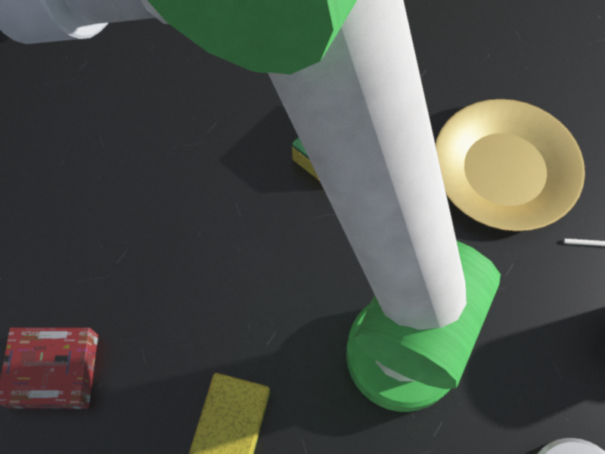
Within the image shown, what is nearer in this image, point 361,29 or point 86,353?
point 361,29

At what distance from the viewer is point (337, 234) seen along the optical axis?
722 mm

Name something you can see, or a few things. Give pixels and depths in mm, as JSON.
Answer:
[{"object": "box", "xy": [48, 368], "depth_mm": 637}]

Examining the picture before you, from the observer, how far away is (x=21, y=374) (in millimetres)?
635

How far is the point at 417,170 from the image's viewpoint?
1.086 feet

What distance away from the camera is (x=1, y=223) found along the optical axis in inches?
28.74

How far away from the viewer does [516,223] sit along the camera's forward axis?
0.708m

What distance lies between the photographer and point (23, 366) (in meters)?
0.638

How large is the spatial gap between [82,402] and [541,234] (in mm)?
502

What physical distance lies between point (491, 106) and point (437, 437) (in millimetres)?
374

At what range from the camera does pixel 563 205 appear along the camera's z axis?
715 millimetres

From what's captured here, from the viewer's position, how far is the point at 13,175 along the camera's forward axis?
75.4 centimetres

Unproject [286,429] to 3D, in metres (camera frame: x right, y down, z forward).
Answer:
(-0.015, 0.195, 0.641)

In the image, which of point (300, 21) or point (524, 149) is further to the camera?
point (524, 149)

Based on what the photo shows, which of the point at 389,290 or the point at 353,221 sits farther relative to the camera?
the point at 389,290

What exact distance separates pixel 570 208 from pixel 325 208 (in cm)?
26.2

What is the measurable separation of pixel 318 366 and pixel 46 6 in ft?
1.395

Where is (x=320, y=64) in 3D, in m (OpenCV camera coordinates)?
(0.007, -0.063, 0.258)
